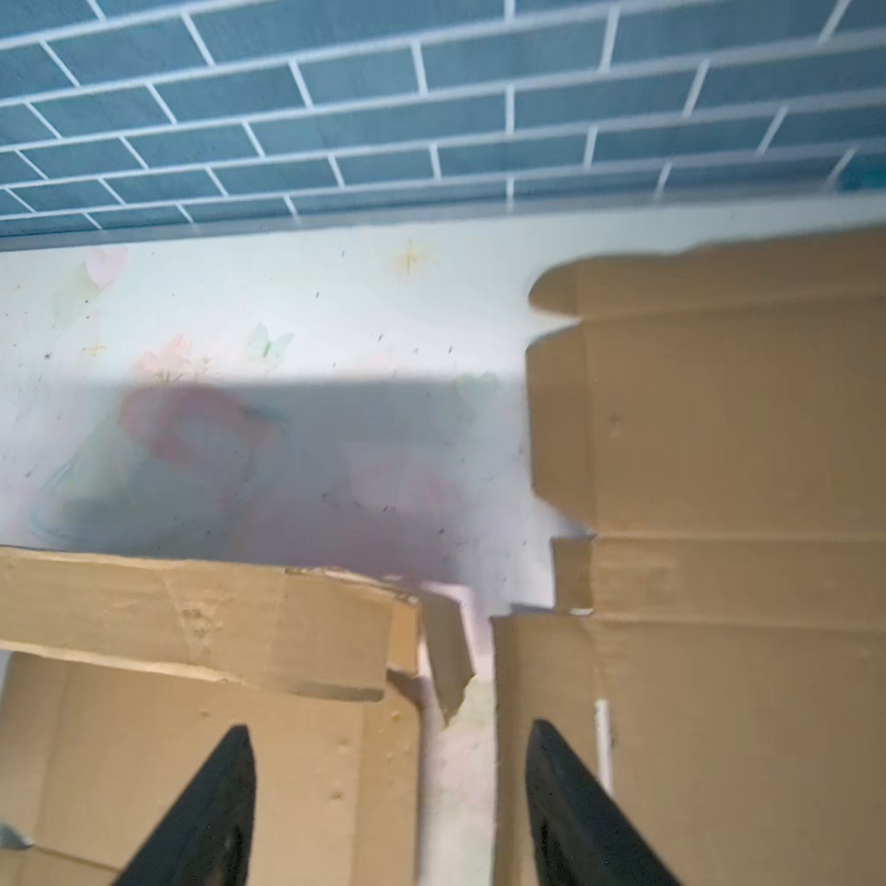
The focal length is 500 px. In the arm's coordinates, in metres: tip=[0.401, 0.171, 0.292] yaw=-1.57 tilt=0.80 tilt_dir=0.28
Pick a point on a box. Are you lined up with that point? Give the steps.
Box: at (800, 659)
Spot straight below the gripper: (484, 659)
Error right in the image ≈ 0.194 m
Error up in the image ≈ 0.001 m
Image right, in the arm's axes = (cos(yaw), sin(yaw)) = (cos(-1.57), sin(-1.57)) = (0.001, -1.000)
Image up, in the arm's axes = (-sin(yaw), cos(yaw)) = (1.000, 0.001)
Move = error right · image right + error up · image up = 0.194 · (0.001, -1.000) + 0.001 · (1.000, 0.001) = (0.001, -0.194) m
Target = tip + move = (0.401, 0.171) + (0.001, -0.194) = (0.402, -0.023) m
Length of the move = √(0.001² + (-0.194)²) = 0.194 m
Lined up (within 0.02 m)? 0.194 ≥ 0.02, so no
